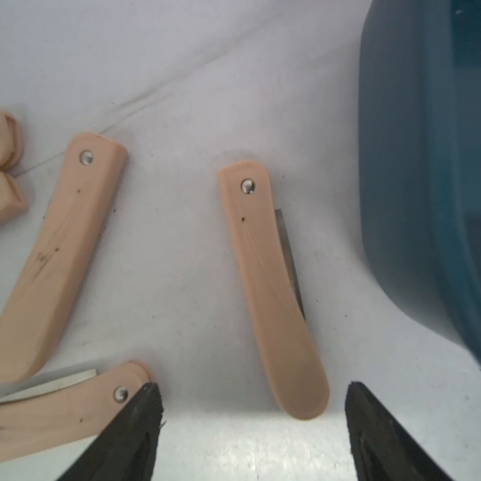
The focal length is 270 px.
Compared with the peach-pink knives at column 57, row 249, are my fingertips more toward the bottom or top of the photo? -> bottom
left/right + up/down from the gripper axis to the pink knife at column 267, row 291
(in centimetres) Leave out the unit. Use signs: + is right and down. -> [0.8, -2.6]
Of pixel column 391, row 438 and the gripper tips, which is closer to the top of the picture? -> the gripper tips
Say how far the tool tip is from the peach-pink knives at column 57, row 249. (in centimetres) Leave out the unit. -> 8.6
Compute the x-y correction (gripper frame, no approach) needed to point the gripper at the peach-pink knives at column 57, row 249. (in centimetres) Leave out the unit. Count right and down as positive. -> [-7.2, -3.9]
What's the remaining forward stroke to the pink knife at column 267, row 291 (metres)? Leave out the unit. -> 0.021
